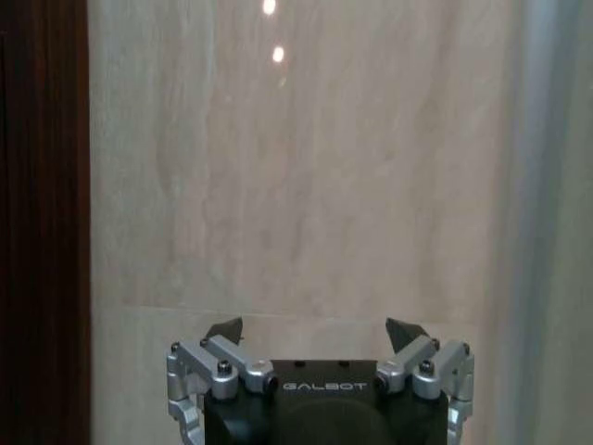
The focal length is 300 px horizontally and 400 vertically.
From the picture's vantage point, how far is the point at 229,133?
13.80 inches

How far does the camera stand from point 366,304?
1.203ft

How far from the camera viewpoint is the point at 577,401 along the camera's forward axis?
0.370 meters

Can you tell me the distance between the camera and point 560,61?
32.9 cm

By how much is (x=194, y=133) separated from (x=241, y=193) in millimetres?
75

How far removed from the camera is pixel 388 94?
0.352 m

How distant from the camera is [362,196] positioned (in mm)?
359

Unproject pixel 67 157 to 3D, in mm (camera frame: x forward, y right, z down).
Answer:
(331, -260, -57)

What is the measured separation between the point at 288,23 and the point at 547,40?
0.281 metres

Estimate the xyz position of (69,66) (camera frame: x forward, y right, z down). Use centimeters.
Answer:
(32.5, -25.3, -13.0)

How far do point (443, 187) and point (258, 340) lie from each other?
10.34 inches

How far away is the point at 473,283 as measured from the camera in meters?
0.368

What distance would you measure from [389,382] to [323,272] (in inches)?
9.45

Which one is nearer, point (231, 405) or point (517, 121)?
point (231, 405)

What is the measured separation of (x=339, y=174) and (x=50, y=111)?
12.77 inches

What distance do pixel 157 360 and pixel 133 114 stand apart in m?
0.222

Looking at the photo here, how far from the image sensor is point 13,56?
0.322 meters

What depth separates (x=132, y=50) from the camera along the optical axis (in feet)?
1.122

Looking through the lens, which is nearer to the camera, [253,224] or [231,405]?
[231,405]

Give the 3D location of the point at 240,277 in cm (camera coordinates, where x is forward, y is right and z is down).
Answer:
(36.1, -7.3, 4.7)

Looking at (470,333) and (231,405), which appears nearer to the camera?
(231,405)
